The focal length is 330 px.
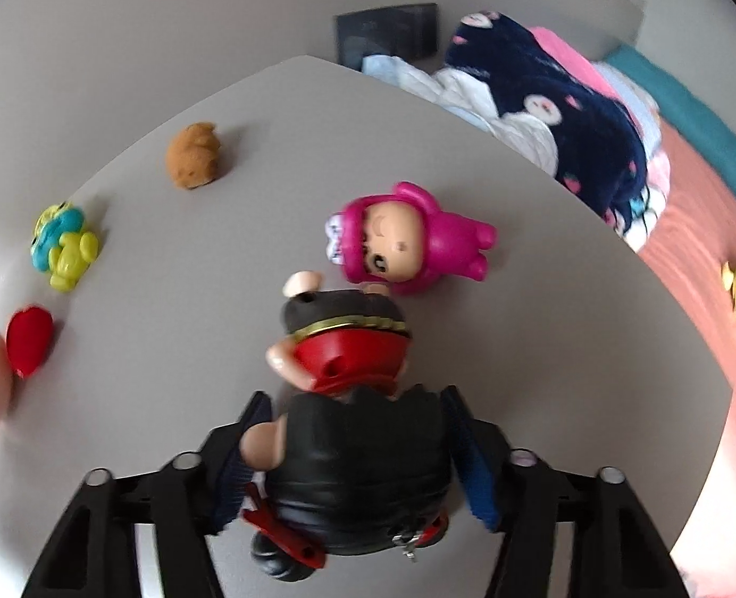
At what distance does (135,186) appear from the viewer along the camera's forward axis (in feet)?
0.622

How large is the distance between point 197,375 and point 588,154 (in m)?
0.394

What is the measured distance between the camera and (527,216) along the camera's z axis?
165mm

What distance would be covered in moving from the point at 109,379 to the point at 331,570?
14.1 cm

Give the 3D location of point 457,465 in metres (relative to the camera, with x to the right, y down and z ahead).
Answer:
(0.028, 0.050, 0.087)

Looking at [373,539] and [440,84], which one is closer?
[373,539]

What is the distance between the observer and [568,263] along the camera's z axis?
15.1cm

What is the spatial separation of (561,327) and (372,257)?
9.6 centimetres

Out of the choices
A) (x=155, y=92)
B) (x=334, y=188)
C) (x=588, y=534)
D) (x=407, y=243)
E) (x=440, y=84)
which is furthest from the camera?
(x=440, y=84)

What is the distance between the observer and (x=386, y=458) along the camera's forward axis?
2.87 inches

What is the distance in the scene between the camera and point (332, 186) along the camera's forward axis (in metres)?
0.175

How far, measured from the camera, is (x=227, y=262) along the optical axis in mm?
154

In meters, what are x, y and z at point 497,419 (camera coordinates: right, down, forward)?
(0.053, 0.048, 0.118)

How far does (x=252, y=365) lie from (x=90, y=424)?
0.104 metres

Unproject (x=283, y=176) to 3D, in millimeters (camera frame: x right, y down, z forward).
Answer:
(-50, -73, 180)

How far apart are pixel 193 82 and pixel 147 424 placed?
0.290m

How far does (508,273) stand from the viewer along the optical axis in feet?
0.486

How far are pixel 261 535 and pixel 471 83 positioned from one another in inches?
17.17

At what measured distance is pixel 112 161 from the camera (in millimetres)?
212

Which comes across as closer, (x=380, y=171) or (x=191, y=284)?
(x=191, y=284)

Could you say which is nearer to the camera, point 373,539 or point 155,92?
point 373,539

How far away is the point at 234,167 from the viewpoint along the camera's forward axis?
7.39 inches

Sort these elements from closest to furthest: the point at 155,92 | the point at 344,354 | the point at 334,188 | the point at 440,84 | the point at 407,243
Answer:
the point at 344,354 → the point at 407,243 → the point at 334,188 → the point at 155,92 → the point at 440,84
